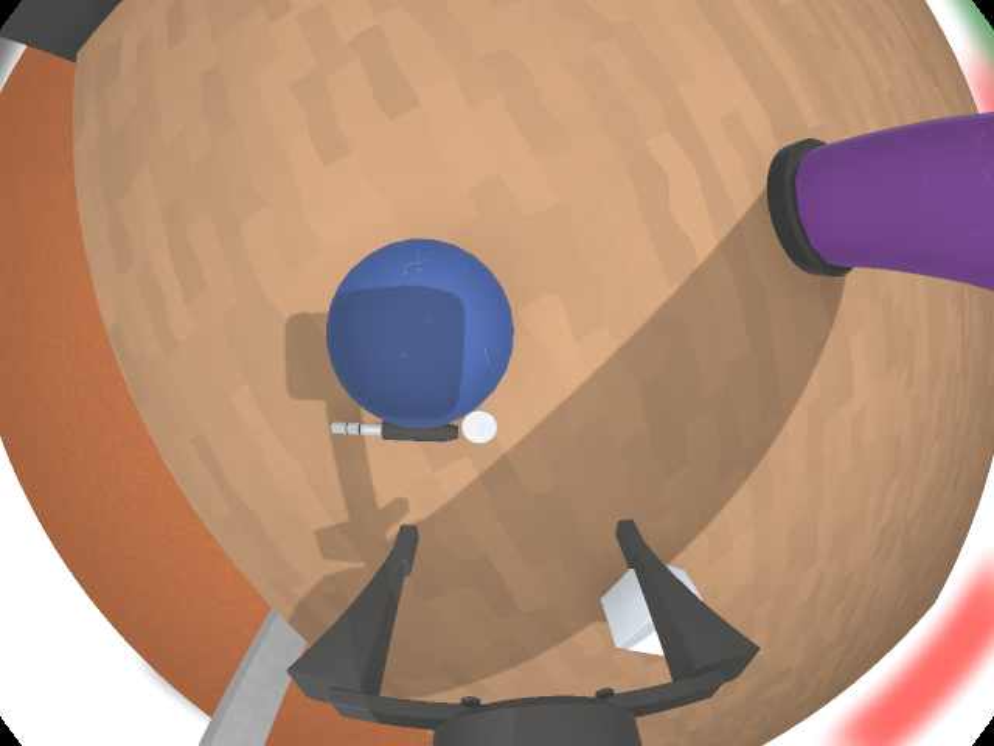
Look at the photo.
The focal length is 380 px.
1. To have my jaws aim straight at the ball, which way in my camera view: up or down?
up
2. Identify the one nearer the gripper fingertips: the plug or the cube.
the plug
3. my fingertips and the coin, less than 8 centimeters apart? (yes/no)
yes
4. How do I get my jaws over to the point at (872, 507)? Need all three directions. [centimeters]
38.3 centimeters right / 8.5 centimeters down / 4.8 centimeters forward
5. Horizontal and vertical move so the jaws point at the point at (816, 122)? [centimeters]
21.5 centimeters right / 24.2 centimeters up
